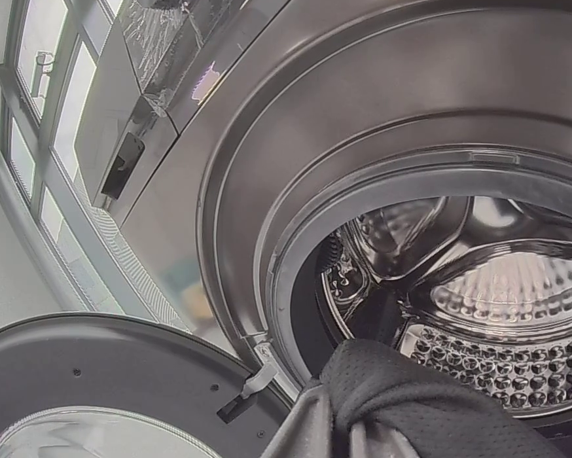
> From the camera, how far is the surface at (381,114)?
The camera is 157 mm from the surface at (381,114).
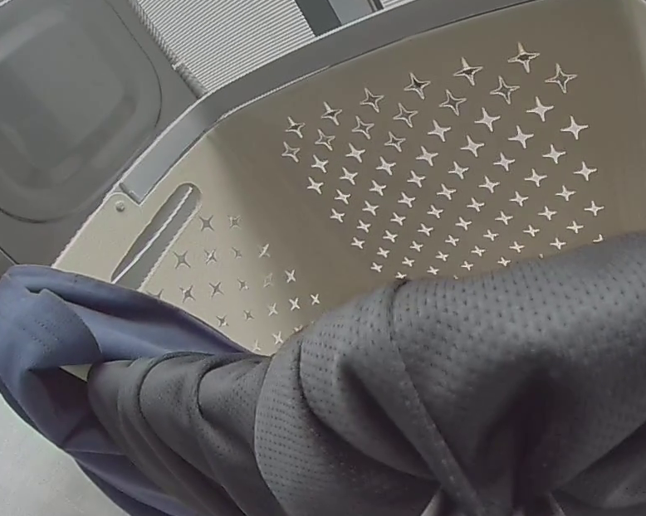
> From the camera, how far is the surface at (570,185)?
The camera is 290 mm from the surface at (570,185).
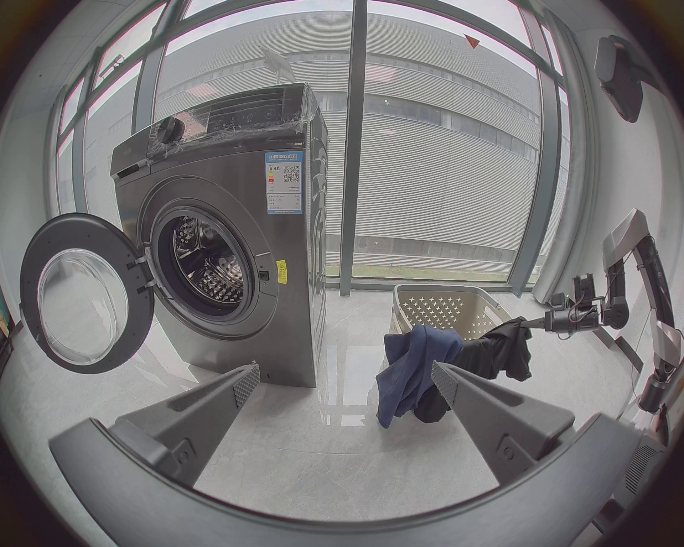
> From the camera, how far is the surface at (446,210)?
The camera is 1083 mm from the surface at (446,210).
